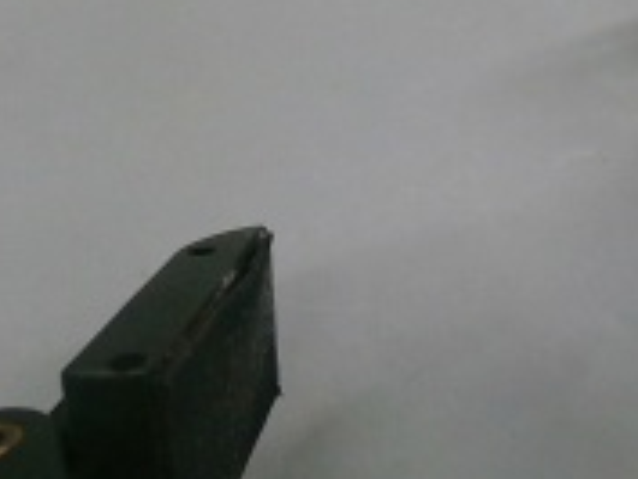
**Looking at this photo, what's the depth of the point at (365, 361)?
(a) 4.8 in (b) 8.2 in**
(a) 4.8 in

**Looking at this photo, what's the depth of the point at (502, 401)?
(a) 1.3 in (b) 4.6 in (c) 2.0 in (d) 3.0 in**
(b) 4.6 in

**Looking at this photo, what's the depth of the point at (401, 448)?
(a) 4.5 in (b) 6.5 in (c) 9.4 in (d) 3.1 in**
(a) 4.5 in

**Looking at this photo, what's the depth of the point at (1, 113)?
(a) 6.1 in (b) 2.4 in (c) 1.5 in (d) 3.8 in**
(a) 6.1 in

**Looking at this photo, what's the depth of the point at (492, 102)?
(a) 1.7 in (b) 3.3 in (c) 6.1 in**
(c) 6.1 in

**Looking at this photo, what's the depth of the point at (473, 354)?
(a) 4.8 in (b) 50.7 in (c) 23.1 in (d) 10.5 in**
(a) 4.8 in

